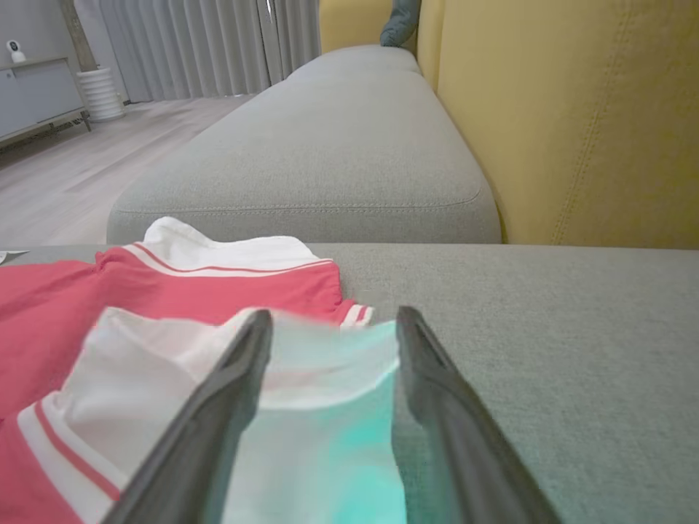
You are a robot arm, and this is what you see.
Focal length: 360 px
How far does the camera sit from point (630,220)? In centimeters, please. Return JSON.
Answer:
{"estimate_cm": 36}
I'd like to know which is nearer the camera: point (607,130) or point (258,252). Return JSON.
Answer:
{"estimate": "point (258,252)"}
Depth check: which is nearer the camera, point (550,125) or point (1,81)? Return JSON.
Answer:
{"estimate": "point (550,125)"}
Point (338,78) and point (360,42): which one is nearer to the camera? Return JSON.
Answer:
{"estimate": "point (338,78)"}
